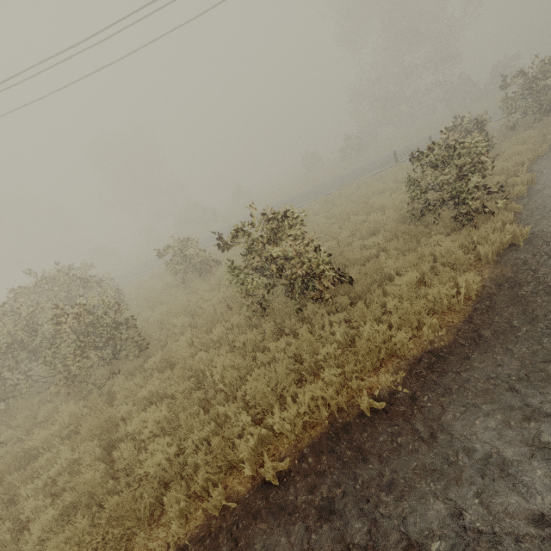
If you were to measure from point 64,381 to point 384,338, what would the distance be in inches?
359

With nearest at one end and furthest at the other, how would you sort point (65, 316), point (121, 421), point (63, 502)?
point (63, 502)
point (121, 421)
point (65, 316)

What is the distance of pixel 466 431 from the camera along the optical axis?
3463 mm

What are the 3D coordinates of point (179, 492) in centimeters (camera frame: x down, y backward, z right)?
(315, -399, -139)

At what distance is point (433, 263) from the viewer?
6.57 meters

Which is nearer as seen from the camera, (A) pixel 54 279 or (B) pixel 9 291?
(B) pixel 9 291

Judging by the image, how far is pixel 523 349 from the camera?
13.5 feet

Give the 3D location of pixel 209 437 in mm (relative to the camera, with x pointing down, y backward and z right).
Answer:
(2812, -4773, -1141)

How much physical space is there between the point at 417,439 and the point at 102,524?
4234 millimetres

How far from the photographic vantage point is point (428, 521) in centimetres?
289

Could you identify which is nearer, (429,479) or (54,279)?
(429,479)

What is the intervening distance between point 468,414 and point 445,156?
669cm

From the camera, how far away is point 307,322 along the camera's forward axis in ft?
22.6

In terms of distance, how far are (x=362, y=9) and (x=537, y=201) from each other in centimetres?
3498

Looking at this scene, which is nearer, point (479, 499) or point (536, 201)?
point (479, 499)

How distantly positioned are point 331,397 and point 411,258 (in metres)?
3.83

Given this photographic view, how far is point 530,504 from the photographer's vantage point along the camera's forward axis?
2.71 meters

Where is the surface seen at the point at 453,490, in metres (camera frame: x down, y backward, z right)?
(2.36, -3.03, 1.95)

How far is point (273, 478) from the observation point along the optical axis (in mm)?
3742

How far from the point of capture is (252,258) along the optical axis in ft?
21.8

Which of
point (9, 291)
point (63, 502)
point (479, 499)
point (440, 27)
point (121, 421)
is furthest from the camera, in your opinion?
point (440, 27)

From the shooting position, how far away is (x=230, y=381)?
552 centimetres
